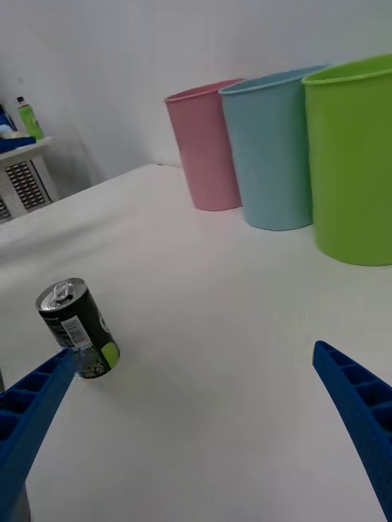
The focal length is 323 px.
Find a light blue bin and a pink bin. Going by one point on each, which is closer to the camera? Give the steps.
Light blue bin: pixel (270, 147), depth ~ 46.7 cm
Pink bin: pixel (205, 147), depth ~ 59.3 cm
Compare the depths: 46.7 < 59.3
Closer to the camera: light blue bin
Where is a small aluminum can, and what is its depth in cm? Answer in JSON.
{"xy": [80, 327], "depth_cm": 31.9}
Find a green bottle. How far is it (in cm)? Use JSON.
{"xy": [29, 118], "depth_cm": 160.2}
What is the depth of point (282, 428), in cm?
26.2
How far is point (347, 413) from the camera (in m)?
0.111
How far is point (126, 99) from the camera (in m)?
1.088
